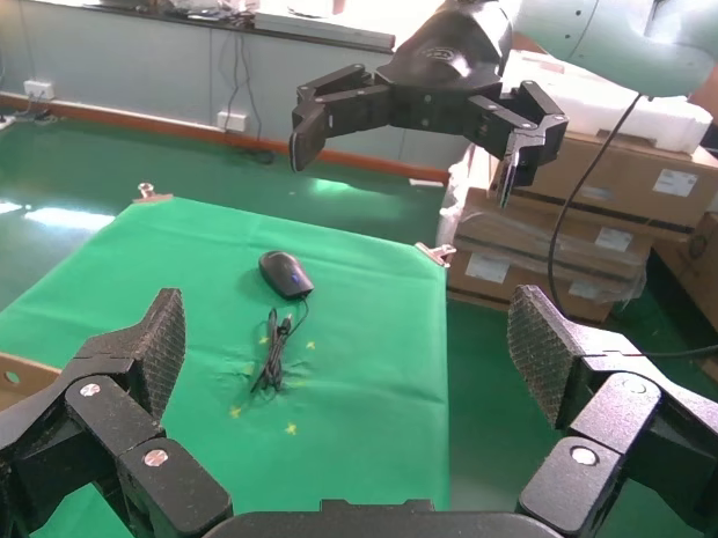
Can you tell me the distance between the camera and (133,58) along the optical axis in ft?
9.335

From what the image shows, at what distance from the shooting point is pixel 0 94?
3.077 meters

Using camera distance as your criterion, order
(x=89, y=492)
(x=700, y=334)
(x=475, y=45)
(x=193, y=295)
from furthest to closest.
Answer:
1. (x=700, y=334)
2. (x=193, y=295)
3. (x=89, y=492)
4. (x=475, y=45)

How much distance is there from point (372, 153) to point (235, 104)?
2.797ft

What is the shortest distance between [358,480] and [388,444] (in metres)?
0.059

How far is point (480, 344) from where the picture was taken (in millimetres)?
1882

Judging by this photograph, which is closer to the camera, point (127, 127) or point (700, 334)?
point (700, 334)

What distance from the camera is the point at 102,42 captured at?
2.823m

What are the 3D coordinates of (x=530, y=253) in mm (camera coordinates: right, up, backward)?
(621, 54, -1894)

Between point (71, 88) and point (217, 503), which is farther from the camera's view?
point (71, 88)

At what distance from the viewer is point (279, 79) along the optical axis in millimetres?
2795

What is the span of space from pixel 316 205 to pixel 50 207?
128.3 cm

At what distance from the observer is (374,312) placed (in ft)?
2.451

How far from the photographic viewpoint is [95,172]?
2.610 metres

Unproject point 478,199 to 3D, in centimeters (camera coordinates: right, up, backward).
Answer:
(41.9, 24.5, -182.8)

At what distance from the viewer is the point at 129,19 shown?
2.732 meters

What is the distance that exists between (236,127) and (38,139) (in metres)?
1.198

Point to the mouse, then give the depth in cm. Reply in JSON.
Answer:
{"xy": [287, 274], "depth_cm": 75.5}
